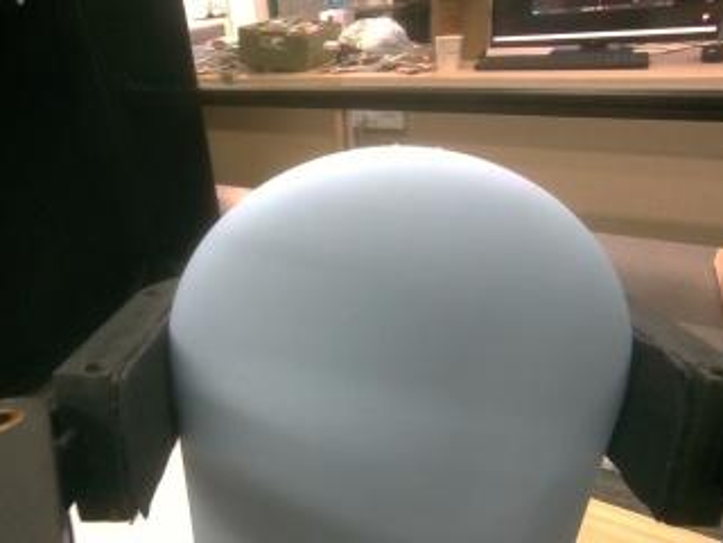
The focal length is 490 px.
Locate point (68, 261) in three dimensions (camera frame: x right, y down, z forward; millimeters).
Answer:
(-768, -27, 1239)

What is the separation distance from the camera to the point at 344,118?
158.3 cm

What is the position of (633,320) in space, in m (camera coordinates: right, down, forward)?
(0.045, 0.008, 0.085)

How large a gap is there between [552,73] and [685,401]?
4.736ft

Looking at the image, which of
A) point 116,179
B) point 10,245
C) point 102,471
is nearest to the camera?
point 102,471

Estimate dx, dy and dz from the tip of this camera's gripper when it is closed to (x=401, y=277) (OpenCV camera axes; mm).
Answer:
(4, -6, -43)

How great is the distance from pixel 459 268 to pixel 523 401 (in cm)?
2.2

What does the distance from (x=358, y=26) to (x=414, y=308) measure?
1.951 m

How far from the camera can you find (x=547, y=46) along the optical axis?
1597 mm

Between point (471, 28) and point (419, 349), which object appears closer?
point (419, 349)

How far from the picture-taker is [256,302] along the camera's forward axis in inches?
2.84

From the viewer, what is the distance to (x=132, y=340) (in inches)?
2.84

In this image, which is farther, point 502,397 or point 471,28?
point 471,28

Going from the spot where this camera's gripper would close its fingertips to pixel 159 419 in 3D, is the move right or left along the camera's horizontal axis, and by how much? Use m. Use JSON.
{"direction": "left", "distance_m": 0.034}

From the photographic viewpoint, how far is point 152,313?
8.1 cm

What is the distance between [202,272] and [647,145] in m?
1.485

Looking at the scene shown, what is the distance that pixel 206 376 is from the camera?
0.075 metres

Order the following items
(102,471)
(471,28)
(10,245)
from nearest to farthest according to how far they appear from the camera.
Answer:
(102,471), (10,245), (471,28)

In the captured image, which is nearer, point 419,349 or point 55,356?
point 419,349

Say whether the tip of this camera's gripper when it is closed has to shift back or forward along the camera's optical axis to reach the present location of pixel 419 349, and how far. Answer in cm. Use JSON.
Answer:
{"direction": "back", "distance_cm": 4.2}

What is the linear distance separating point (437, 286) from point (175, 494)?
387 mm

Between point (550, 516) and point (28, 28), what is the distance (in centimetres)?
135.7

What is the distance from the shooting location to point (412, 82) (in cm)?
136.6

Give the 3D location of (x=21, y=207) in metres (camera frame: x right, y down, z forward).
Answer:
(-0.806, -0.153, 1.111)

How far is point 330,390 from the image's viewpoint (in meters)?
0.071

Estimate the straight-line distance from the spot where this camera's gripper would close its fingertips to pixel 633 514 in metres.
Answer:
0.368

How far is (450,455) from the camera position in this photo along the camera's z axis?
0.072 metres
